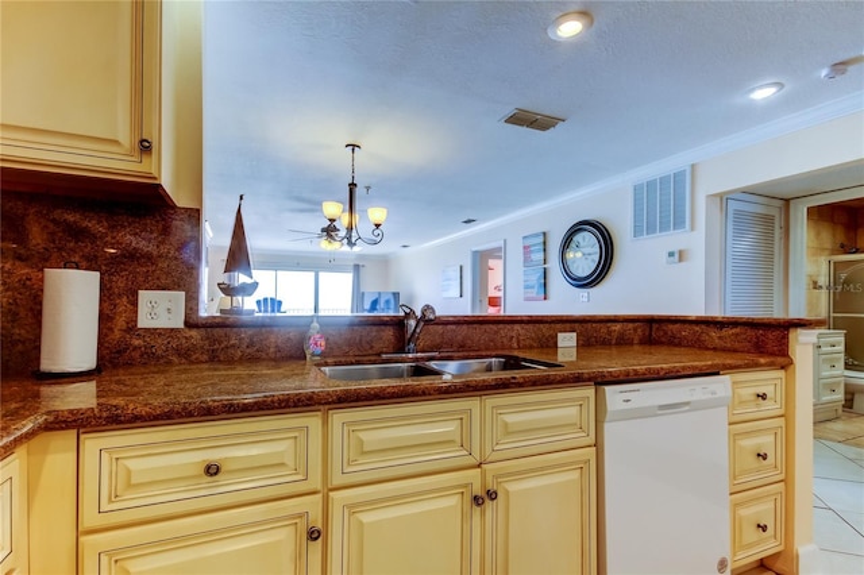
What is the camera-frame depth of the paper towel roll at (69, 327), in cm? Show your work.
Edge pixels: (72, 268), (67, 373)
Actual size parallel to the image plane ≈ 27.9 cm
Size in pixels = √((72 - 67)² + (373 - 268)²) = 105 px
Focal length ≈ 420 px
Distance from the camera = focal length × actual size / size in pixels = 420 × 27.9 / 105 = 111.6 cm
